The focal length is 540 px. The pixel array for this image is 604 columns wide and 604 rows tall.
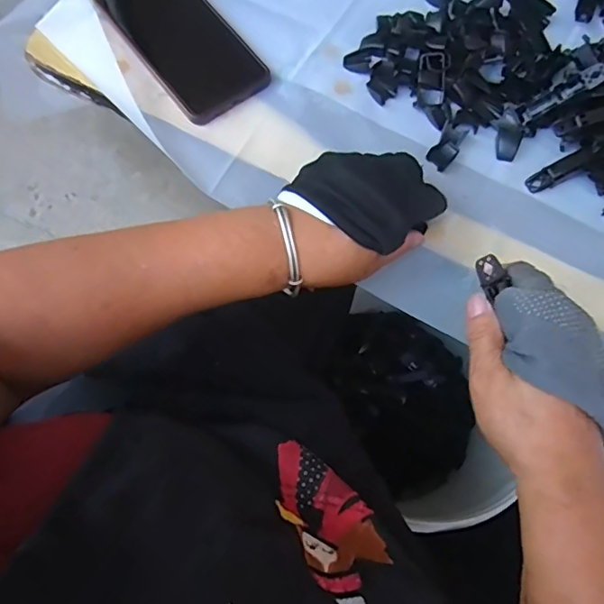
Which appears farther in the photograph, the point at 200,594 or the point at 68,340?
the point at 68,340

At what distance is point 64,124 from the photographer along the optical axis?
90.6 cm

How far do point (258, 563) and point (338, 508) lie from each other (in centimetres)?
8.2

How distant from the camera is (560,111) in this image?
413 millimetres

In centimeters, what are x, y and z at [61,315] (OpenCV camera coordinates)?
(-13.5, 0.7, 30.4)

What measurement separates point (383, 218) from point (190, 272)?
4.75 inches

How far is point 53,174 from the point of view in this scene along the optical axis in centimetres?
92.7

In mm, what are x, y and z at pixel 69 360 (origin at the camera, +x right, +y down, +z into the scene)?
(-138, 35, 322)

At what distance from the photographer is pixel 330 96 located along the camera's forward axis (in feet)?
1.44

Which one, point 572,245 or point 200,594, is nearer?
point 200,594

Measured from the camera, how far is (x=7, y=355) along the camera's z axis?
0.30m

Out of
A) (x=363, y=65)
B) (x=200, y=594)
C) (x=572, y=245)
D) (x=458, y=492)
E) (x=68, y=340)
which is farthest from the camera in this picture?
(x=458, y=492)

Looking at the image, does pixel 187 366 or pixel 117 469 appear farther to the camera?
pixel 187 366

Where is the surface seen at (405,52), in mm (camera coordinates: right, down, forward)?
(86, -207, 450)

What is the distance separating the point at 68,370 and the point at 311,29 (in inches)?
13.51

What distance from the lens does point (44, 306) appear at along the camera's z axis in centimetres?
30.0

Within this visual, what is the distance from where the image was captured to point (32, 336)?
0.989ft

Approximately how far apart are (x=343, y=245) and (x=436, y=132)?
156 millimetres

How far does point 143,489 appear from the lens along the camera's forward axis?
219 millimetres

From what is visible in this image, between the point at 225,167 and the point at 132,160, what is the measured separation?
0.61 meters

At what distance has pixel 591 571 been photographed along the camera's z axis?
26.7cm

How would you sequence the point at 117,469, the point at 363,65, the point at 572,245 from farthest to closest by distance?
1. the point at 363,65
2. the point at 572,245
3. the point at 117,469

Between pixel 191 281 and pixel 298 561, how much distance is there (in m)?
0.17
